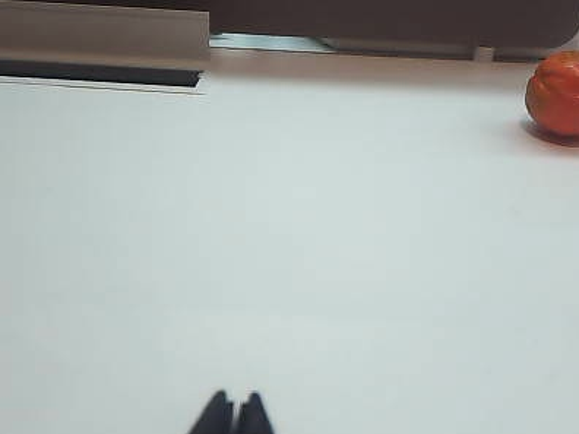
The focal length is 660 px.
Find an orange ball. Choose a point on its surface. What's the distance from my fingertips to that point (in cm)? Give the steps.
Where the fingertips would meet: pixel (238, 420), depth ≈ 9.6 cm
Orange ball: pixel (573, 89), depth ≈ 56.0 cm
Ahead = object depth - fingertip depth = 56.0 - 9.6 = 46.4 cm
Right of the fingertips ≈ 23.8 cm
Down from the fingertips ≈ -9.7 cm
Straight-line distance = √(ahead² + right² + down²) = √(46.4² + 23.8² + (-9.7)²) = 53.0 cm
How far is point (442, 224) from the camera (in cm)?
46.0
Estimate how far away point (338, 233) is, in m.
0.445
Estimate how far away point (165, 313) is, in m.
0.366
